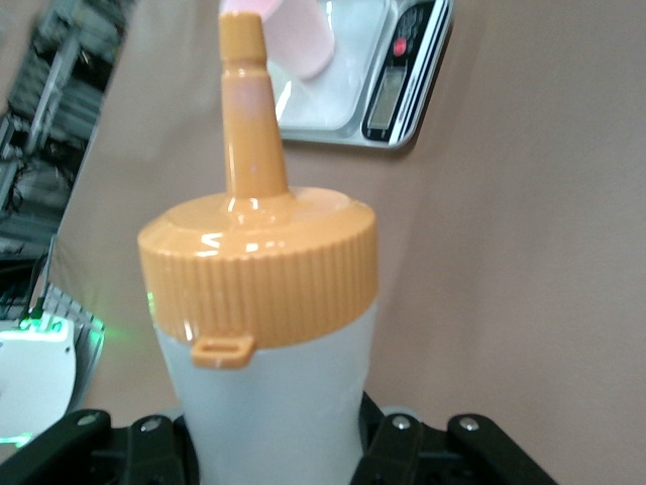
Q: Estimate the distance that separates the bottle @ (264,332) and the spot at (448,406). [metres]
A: 0.248 meters
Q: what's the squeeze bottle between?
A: it's between the black jaws of the gripper.
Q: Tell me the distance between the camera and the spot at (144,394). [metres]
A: 0.466 meters
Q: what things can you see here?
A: there's a squeeze bottle, a digital scale, a pink item, black gripper jaws, a white device with green light and some metal equipment on the left.
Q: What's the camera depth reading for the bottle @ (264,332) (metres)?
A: 0.075 meters
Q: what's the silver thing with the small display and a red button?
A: a digital scale
